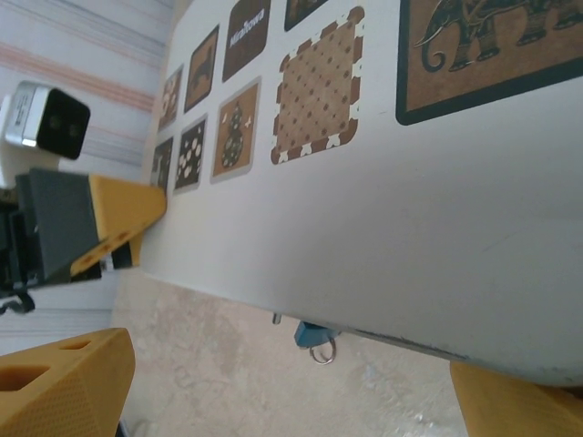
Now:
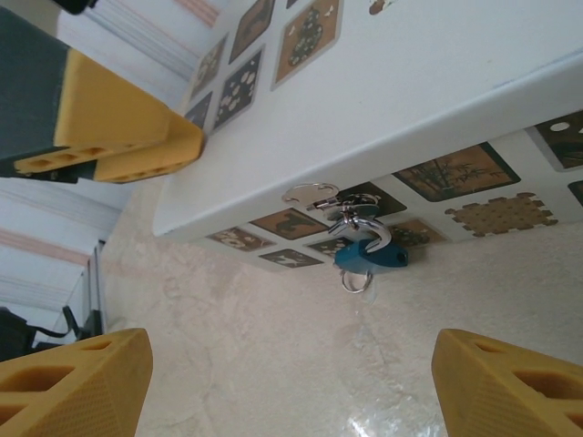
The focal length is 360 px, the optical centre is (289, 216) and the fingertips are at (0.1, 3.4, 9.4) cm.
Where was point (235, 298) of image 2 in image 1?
[245, 370]
